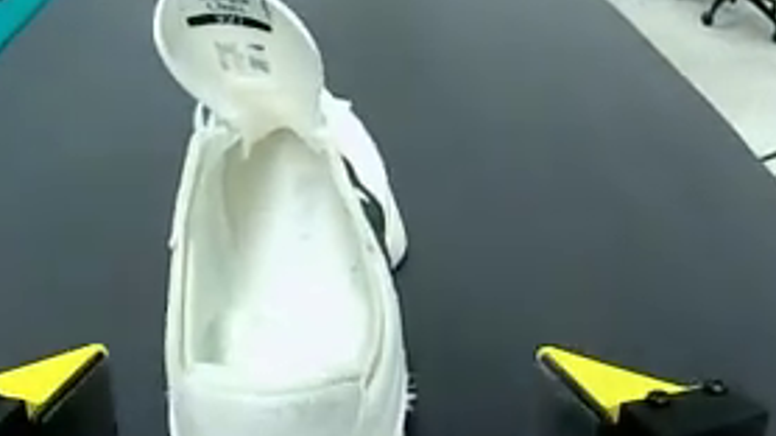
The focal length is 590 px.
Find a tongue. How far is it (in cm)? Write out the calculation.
Position in the image: (230, 37)
Opposite edges: (200, 98), (288, 9)
Size in pixels = √((288 − 200)² + (98 − 9)²) = 125 px
Actual size ≈ 4.8 cm
Distance from the camera = focal length × actual size / size in pixels = 590 × 4.8 / 125 = 22.7 cm
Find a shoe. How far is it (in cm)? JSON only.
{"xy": [280, 155], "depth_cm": 22.1}
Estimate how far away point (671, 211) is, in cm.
33.8
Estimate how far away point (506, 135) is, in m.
0.413
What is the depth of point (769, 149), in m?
1.602
